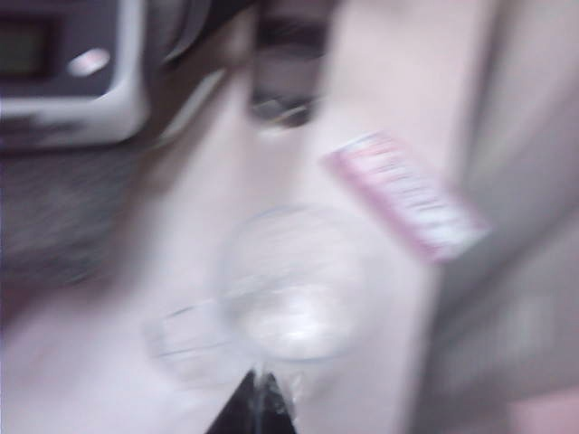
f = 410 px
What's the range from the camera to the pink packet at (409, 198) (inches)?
13.1 inches
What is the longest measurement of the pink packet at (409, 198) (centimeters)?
13.0 centimeters
